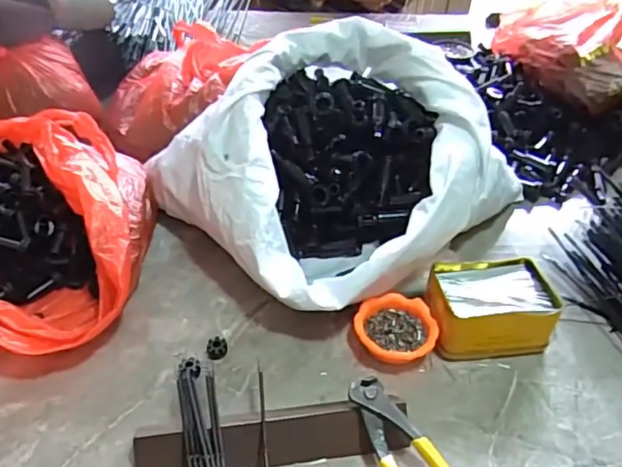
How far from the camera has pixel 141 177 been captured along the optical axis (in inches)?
26.13

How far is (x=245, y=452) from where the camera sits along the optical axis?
428mm

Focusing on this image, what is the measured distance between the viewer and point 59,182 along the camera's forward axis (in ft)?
1.865

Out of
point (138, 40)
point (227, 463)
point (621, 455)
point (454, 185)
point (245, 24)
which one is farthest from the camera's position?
point (245, 24)

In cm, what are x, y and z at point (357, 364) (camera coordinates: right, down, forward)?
(4.5, 12.4, 52.6)

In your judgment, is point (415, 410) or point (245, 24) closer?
point (415, 410)

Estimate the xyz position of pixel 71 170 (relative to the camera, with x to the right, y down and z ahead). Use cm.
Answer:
(-24.2, -6.3, 56.2)

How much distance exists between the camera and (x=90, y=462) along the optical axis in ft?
1.429

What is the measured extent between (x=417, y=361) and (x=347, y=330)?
0.074 metres

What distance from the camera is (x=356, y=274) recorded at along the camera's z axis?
518 millimetres

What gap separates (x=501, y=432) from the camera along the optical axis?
0.475 metres

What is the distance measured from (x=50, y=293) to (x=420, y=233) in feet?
1.238

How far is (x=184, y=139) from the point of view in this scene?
657 millimetres

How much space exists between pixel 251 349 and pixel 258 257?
9.0 centimetres

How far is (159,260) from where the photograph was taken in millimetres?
633

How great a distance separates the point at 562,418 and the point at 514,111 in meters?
0.529

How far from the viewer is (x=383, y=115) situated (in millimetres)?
644

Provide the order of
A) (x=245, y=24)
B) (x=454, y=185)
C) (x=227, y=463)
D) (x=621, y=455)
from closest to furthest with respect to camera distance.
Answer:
(x=227, y=463) < (x=621, y=455) < (x=454, y=185) < (x=245, y=24)

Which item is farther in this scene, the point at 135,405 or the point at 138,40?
the point at 138,40

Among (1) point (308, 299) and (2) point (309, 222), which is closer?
(1) point (308, 299)

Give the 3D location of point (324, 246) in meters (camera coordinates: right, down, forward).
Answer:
(0.015, 0.014, 0.632)

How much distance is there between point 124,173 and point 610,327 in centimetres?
56.0

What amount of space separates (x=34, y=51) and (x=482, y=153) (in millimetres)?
614
